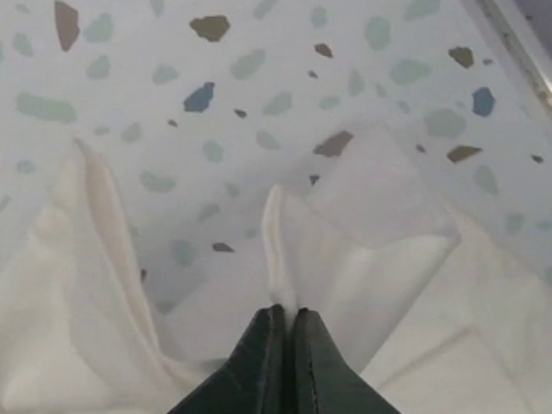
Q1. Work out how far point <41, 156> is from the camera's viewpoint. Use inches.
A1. 12.8 inches

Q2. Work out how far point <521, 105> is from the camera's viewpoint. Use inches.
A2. 13.2 inches

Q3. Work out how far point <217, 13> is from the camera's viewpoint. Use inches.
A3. 13.5 inches

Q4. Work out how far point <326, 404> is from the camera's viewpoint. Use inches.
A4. 3.5 inches

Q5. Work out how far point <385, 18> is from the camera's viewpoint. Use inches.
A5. 13.5 inches

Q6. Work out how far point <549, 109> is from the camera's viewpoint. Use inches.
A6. 13.4 inches

